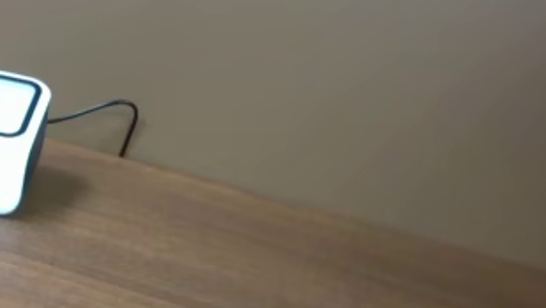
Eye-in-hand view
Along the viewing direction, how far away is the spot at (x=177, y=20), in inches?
roughly 22.3 inches
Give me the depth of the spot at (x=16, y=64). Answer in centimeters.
roughly 58.4 centimeters
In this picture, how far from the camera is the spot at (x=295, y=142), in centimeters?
roughly 61.1 centimeters
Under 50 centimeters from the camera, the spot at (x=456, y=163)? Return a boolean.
false
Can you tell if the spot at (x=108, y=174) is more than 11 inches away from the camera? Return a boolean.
true
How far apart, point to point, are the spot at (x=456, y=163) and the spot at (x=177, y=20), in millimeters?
roughly 314 millimeters
